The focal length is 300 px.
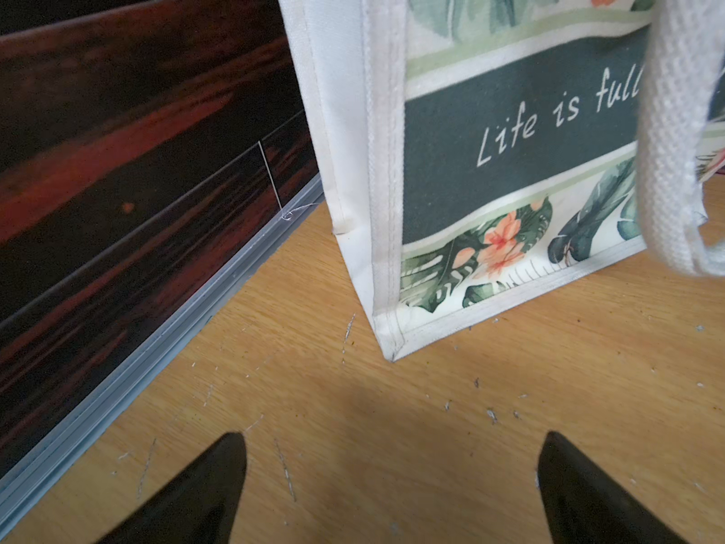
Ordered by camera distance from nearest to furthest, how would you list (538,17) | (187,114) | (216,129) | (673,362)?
(538,17), (673,362), (187,114), (216,129)

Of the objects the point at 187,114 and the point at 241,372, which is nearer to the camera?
the point at 241,372

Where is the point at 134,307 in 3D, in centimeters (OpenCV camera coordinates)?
(-18.6, 2.7, 26.4)

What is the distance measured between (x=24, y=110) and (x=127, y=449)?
18.3 cm

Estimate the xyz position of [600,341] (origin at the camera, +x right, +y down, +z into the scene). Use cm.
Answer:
(15.5, 4.2, 18.7)

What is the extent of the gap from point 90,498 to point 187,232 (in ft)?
0.607

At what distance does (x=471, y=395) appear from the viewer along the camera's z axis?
0.174m

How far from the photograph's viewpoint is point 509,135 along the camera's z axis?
0.439 ft

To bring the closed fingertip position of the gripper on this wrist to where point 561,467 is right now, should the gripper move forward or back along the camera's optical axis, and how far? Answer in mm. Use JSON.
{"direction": "back", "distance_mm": 26}

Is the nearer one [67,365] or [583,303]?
[583,303]

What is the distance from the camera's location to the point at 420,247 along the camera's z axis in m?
0.157

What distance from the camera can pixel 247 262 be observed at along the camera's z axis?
31.9cm

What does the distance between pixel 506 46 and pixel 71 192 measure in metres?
0.258

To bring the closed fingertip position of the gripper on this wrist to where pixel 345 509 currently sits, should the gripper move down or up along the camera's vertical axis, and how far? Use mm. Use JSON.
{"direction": "down", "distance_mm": 56}

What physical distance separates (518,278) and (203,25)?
0.298 meters

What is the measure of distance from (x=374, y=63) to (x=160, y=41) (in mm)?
211

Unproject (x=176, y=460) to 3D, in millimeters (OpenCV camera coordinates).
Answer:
(-100, 96, 172)

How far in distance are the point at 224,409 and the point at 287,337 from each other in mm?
54

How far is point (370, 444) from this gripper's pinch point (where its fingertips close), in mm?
78

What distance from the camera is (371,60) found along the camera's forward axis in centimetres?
9.6

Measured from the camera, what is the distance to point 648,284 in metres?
0.209

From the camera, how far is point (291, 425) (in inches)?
6.95

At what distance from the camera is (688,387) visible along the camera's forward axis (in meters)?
0.164

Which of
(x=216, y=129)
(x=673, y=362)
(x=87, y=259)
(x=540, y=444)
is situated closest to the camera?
(x=540, y=444)

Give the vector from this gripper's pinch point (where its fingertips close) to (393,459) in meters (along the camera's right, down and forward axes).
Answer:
(0.010, 0.041, 0.064)

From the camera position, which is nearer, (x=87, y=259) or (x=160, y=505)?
(x=160, y=505)

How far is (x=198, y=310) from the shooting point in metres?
0.294
